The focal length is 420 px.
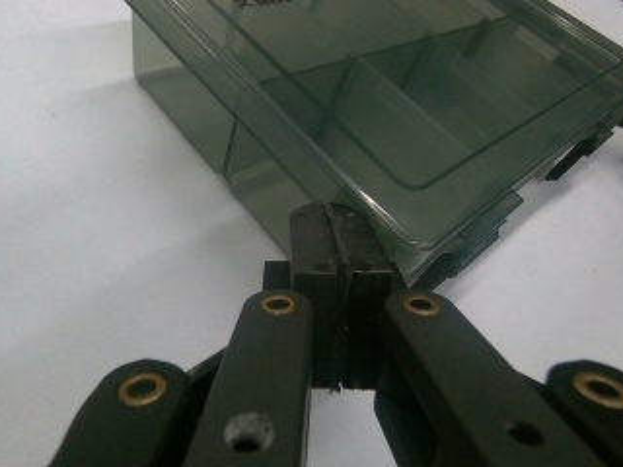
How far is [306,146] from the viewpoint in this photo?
4.20 inches

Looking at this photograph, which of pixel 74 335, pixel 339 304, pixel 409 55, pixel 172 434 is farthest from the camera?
pixel 409 55

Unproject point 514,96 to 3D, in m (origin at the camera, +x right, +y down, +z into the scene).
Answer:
(0.075, -0.051, 0.162)

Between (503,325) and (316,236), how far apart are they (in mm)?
99

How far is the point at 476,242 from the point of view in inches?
4.89

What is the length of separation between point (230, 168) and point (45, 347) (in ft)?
0.244

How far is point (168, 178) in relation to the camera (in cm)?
14.1

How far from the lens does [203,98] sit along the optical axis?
133 millimetres

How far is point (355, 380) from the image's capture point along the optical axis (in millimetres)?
79

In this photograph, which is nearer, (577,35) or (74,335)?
(74,335)

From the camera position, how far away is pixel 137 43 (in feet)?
0.487

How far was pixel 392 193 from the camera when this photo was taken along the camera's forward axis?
10.3 centimetres

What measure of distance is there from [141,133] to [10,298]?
0.236 ft

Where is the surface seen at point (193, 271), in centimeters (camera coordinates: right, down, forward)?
(-3.5, 1.1, 12.4)

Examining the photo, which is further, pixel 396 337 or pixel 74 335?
pixel 74 335

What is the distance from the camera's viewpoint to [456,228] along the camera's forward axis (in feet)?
0.349

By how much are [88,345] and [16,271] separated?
2.9 centimetres
